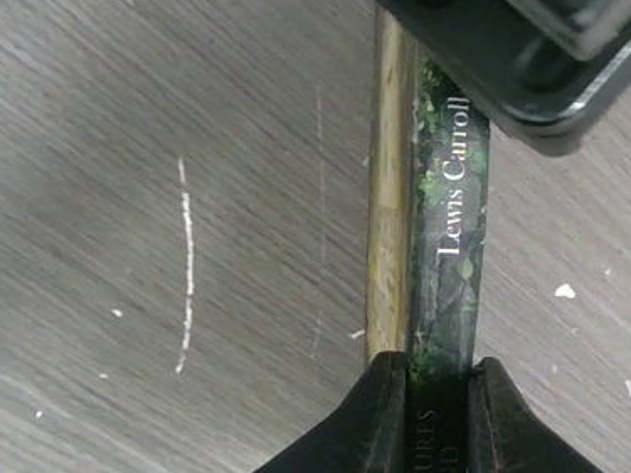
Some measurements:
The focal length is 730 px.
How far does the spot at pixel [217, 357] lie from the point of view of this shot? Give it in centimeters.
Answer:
29.0 cm
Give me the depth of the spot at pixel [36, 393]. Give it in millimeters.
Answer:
273 mm
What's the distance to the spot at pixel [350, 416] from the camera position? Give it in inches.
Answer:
4.1 in
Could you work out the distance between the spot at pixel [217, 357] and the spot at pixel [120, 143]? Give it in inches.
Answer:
3.4 in
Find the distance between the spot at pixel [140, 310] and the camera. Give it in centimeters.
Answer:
28.3 cm
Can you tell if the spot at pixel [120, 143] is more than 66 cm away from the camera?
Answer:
No
